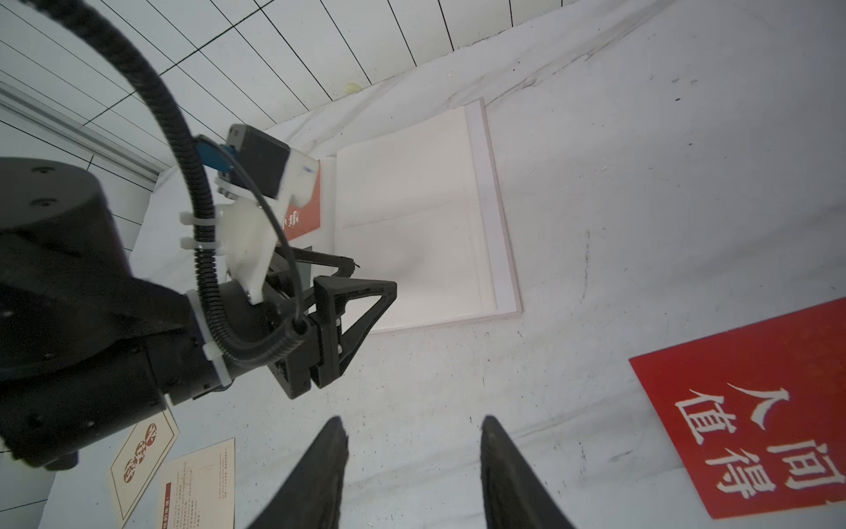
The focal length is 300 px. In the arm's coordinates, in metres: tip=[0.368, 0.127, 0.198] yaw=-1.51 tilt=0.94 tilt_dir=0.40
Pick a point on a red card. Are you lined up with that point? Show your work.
Red card: pixel (755, 412)
Going straight down, the gripper lands at: (501, 414)
Offset right in the image ≈ 0.158 m
Offset up in the image ≈ 0.005 m
Image right, in the arm's axes = (cos(yaw), sin(yaw)) = (cos(-1.51), sin(-1.51)) = (0.061, -0.998)
Image up, in the arm's axes = (-sin(yaw), cos(yaw)) = (0.998, 0.061)
Move = offset right × image right + offset up × image up = 0.158 × (0.061, -0.998) + 0.005 × (0.998, 0.061) = (0.015, -0.157) m
Goal = tip + move = (0.368, 0.127) + (0.015, -0.157) = (0.383, -0.030) m
Length of the move = √(0.015² + (-0.157)²) = 0.158 m
Lined up (within 0.02 m)? 0.158 ≥ 0.02, so no
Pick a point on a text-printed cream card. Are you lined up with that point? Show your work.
Text-printed cream card: pixel (199, 486)
Going straight down, the gripper lands at: (501, 414)
Offset right in the image ≈ -0.367 m
Offset up in the image ≈ -0.084 m
Image right, in the arm's axes = (cos(yaw), sin(yaw)) = (cos(-1.51), sin(-1.51)) = (0.061, -0.998)
Image up, in the arm's axes = (-sin(yaw), cos(yaw)) = (0.998, 0.061)
Move = offset right × image right + offset up × image up = -0.367 × (0.061, -0.998) + (-0.084) × (0.998, 0.061) = (-0.106, 0.361) m
Goal = tip + move = (0.368, 0.127) + (-0.106, 0.361) = (0.262, 0.488) m
Length of the move = √((-0.106)² + 0.361²) = 0.376 m
Lined up (within 0.02 m)? 0.376 ≥ 0.02, so no
